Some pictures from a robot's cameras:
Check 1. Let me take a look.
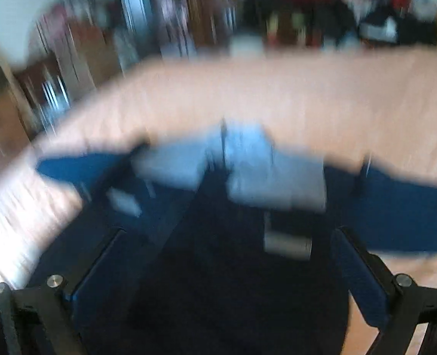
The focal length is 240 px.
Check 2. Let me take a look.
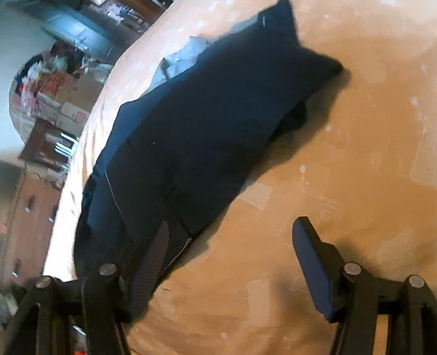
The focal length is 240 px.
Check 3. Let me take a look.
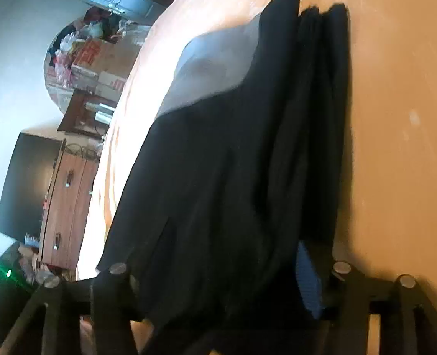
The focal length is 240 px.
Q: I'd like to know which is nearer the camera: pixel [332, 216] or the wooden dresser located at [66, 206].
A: Pixel [332, 216].
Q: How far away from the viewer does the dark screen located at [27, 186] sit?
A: 1.364m.
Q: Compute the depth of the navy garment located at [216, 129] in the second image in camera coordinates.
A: 0.237m.
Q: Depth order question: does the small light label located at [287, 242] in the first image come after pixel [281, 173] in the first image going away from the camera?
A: No.
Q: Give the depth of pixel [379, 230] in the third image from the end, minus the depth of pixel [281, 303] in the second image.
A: 0.154m.
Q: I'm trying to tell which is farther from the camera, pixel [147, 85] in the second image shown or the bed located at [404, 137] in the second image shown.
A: Pixel [147, 85] in the second image shown.
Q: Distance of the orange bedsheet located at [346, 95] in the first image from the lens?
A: 0.647m.
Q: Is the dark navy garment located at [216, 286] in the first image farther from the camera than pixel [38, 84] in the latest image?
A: No.
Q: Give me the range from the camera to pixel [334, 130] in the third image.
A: 0.121m.
